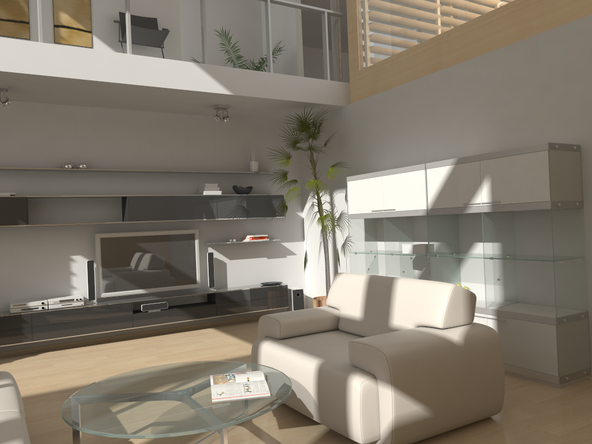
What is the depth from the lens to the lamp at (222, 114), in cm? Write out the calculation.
Edge pixels: (219, 104), (219, 122)
Actual size across the line of sight ≈ 20.7 cm
Size in pixels = 122 − 104 = 18 px
Focal length ≈ 510 px
Distance from the camera = focal length × actual size ÷ size in pixels = 510 × 20.7 ÷ 18 = 586.5 cm
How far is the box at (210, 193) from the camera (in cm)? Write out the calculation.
Edge pixels: (199, 193), (222, 193)
Actual size across the line of sight ≈ 28.6 cm
Size in pixels = 222 − 199 = 23 px
Distance from the camera = focal length × actual size ÷ size in pixels = 510 × 28.6 ÷ 23 = 634.2 cm
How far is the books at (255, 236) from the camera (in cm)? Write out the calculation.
Edge pixels: (246, 236), (267, 235)
Actual size across the line of sight ≈ 28.3 cm
Size in pixels = √((267 − 246)² + (236 − 235)²) = 21 px
Distance from the camera = focal length × actual size ÷ size in pixels = 510 × 28.3 ÷ 21 = 687.3 cm
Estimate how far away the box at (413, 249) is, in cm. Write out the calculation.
Edge pixels: (401, 249), (424, 248)
Actual size across the line of sight ≈ 22.9 cm
Size in pixels = √((424 − 401)² + (249 − 248)²) = 23 px
Distance from the camera = focal length × actual size ÷ size in pixels = 510 × 22.9 ÷ 23 = 507.8 cm
